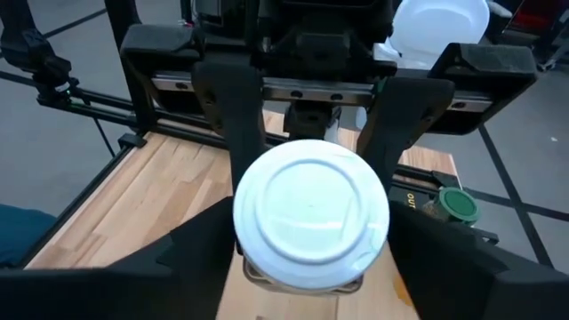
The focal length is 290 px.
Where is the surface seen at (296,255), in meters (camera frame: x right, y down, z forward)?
(0.003, 0.024, 0.075)

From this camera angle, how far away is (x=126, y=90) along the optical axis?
2098mm

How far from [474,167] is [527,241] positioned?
55.2cm

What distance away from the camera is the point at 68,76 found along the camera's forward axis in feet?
2.26

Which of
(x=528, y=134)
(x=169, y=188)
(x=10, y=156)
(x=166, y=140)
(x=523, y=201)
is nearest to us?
(x=169, y=188)

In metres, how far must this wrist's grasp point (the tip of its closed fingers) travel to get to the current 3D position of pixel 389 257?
0.31

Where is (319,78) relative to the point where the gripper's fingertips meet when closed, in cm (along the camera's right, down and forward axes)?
(0.6, -6.0, 3.5)

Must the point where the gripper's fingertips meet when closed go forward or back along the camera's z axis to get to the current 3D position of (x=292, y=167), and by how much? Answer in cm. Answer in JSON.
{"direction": "back", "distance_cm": 2.2}

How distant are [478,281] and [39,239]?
24.32 inches

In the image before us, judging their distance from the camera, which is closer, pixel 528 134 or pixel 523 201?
pixel 523 201

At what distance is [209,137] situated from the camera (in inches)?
26.99

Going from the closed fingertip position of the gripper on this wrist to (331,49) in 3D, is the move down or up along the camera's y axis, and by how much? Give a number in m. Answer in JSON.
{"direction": "up", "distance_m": 0.069}

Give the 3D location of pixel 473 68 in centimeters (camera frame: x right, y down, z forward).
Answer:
(7.7, -3.8, 11.7)

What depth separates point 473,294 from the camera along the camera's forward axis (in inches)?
2.51

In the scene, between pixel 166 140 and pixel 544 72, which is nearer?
pixel 166 140

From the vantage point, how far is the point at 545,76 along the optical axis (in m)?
3.25

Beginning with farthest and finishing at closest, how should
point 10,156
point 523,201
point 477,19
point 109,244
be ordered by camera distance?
point 523,201 → point 10,156 → point 477,19 → point 109,244

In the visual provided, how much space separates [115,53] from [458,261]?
2.98 m

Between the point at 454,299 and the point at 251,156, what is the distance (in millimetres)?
86

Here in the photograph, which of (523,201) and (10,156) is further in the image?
(523,201)

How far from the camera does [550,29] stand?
353.5cm

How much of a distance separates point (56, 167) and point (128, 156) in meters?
1.26

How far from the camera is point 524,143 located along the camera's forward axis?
2.22 m

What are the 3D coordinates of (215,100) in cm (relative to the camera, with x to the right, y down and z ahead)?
(-3.3, -2.9, 13.4)

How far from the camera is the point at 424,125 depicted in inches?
5.21

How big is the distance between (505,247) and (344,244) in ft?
6.12

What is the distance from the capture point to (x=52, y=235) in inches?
18.99
